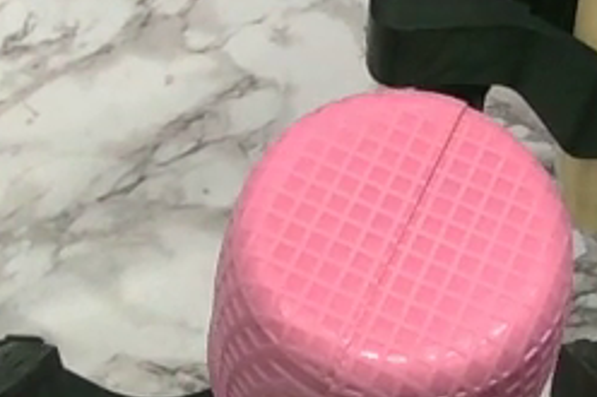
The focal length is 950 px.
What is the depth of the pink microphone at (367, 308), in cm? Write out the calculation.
True size: about 3.6 cm
Edge pixels: (216, 273), (556, 353)
Size in pixels = sqrt((556 - 216)^2 + (353 - 273)^2) = 349 px
Distance from the camera = focal length * true size / size in pixels = 950 * 3.6 / 349 = 9.8 cm
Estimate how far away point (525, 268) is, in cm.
9.4
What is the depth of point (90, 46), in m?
0.608
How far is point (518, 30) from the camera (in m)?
0.228
